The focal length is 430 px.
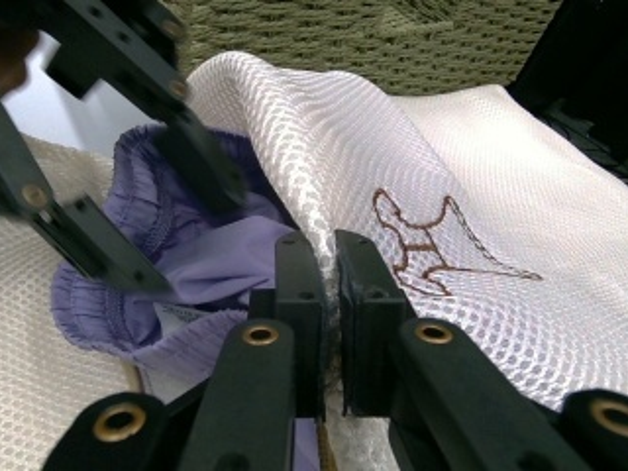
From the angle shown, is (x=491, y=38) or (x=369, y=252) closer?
(x=369, y=252)

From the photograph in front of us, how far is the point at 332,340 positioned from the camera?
0.09 meters

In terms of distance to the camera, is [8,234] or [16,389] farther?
[8,234]

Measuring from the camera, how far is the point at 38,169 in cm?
12.2

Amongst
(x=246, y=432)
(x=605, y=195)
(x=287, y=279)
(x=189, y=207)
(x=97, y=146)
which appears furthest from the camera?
(x=605, y=195)

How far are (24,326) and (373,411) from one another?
177 mm

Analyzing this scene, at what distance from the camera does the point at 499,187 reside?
1.082 ft

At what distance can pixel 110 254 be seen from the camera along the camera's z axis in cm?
11.9

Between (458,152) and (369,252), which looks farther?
(458,152)

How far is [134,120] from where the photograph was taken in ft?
0.96

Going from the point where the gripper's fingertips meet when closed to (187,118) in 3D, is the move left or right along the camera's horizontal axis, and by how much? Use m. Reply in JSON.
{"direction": "left", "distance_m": 0.046}

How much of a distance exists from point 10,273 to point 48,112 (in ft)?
0.44

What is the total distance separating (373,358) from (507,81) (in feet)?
1.40

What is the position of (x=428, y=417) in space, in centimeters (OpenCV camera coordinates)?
(1.6, 2.5, 6.0)

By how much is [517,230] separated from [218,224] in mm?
220

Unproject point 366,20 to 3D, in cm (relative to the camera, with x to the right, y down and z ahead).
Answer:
(3.5, -14.7, 29.2)

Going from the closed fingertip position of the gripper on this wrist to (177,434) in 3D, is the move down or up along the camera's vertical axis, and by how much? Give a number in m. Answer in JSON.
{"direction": "down", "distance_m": 0.022}

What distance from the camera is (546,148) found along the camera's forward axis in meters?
0.36

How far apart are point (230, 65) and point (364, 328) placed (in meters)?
0.13

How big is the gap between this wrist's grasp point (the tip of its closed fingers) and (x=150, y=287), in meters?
0.06

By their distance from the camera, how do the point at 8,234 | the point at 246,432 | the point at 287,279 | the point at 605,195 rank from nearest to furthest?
the point at 246,432 < the point at 287,279 < the point at 8,234 < the point at 605,195

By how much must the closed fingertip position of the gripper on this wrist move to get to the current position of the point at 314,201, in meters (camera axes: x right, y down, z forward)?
(-0.001, -0.016, 0.001)

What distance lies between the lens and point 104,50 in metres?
0.13

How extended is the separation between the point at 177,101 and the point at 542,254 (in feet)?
0.83

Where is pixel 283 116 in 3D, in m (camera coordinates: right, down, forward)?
(-0.010, -0.038, 0.137)

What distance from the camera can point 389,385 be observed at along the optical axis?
80 millimetres

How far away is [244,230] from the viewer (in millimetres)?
153
